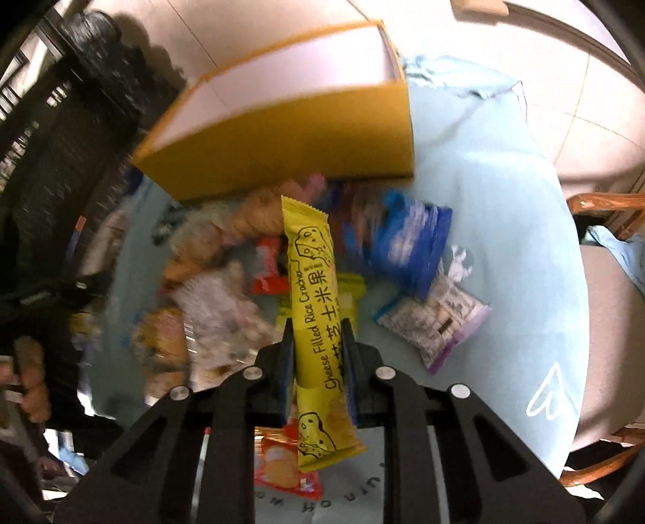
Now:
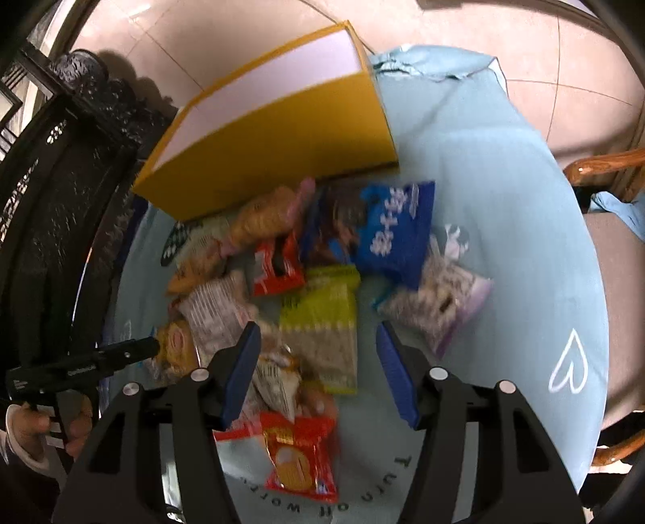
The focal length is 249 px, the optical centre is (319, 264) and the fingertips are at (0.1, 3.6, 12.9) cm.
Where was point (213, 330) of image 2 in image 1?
[210, 325]
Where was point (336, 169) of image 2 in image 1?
[349, 172]
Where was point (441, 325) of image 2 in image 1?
[437, 345]
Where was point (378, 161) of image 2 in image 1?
[393, 169]
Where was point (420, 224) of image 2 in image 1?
[435, 244]
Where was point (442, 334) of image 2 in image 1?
[437, 353]
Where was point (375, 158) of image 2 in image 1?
[390, 166]
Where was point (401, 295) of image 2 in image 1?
[403, 311]
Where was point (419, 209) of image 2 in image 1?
[436, 229]
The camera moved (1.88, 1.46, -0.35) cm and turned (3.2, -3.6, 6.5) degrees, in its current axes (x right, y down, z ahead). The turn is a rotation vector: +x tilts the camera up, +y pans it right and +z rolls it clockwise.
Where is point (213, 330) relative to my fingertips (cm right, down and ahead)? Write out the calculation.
Same point in image 1: (210, 325)
Lens distortion: small
Without the rotation = (210, 325) rotated by (-3.2, 3.6, -6.5) degrees = (235, 349)
Parallax in x = 235 - 213 = 22 px
Pixels from centre = 235 - 319 = -84 px
Depth = (focal length × move right - pixels from centre × move ahead) / parallax = (249 × 1.88 - (-84) × (-0.35)) / 22 = (468.12 - 29.4) / 22 = 438.72 / 22 = 19.9 cm
Right of the camera ≈ -9.4 cm
Down from the camera ≈ 5.8 cm
From the fingertips = (right, down, depth) - fingertips = (-9.4, 5.8, 19.9) - (0.1, 3.6, 12.9) = (-9.5, 2.2, 7.0) cm
Between the fingers? no
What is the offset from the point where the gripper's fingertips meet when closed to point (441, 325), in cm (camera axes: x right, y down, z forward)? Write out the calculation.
Same point in image 1: (437, 345)
Lens distortion: too large to triangulate
Estimated depth ≈ 15.7 cm
Right of the camera ≈ 8.6 cm
Down from the camera ≈ 4.3 cm
From the fingertips = (right, down, depth) - fingertips = (8.6, 4.3, 15.7) - (0.1, 3.6, 12.9) = (8.5, 0.7, 2.8) cm
Between the fingers? no
